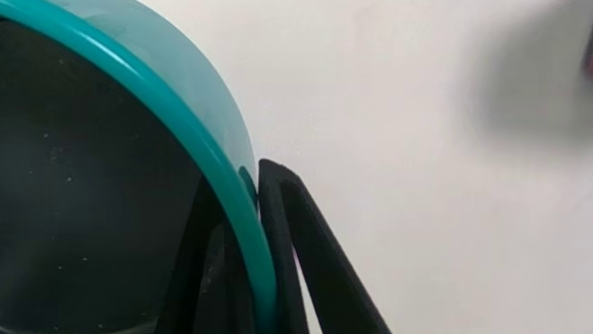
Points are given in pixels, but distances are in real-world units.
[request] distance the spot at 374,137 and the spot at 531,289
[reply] 8.6cm
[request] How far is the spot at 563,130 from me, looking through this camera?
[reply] 23.8cm
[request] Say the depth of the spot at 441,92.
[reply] 24.3cm
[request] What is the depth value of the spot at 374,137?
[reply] 24.8cm
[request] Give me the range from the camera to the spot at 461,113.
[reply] 24.2cm
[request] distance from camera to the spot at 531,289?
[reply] 24.4cm
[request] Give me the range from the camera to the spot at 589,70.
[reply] 23.3cm
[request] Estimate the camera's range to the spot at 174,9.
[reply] 25.7cm
